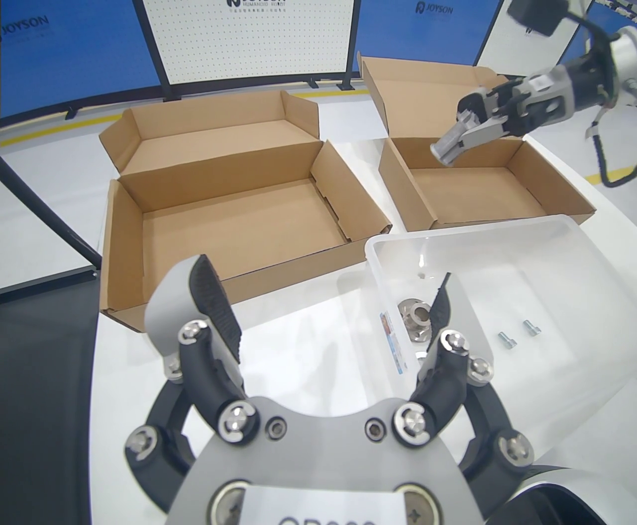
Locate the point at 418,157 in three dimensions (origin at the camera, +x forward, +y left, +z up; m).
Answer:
(0.469, -0.209, 0.213)

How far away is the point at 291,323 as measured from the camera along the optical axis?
0.303 metres

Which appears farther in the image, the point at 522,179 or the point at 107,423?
the point at 522,179

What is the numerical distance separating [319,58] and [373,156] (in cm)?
181.8

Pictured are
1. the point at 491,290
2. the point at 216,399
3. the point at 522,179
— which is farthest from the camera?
the point at 522,179

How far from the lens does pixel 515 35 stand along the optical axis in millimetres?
1942

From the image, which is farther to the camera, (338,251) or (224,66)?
(224,66)

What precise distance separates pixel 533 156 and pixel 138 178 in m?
0.718

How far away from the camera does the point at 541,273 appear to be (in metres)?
0.354

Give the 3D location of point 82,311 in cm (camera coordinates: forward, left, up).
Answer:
(41.0, 42.3, -8.6)

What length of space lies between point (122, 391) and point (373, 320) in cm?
30.2

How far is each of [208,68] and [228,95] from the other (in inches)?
62.16

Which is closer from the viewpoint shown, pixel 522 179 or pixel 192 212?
pixel 192 212

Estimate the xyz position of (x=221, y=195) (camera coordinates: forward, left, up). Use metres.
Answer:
(0.411, 0.162, 0.120)

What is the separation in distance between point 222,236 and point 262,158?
148mm

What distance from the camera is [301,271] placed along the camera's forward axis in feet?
1.004

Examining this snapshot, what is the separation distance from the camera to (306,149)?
0.409 meters

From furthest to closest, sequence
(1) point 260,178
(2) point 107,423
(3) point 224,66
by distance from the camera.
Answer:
(3) point 224,66
(1) point 260,178
(2) point 107,423

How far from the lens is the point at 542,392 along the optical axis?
0.268 m

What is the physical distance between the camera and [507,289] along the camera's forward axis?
13.59 inches

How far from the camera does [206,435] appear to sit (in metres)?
0.237

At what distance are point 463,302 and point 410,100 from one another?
0.539 meters

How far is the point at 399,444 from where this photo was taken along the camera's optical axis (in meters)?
0.057
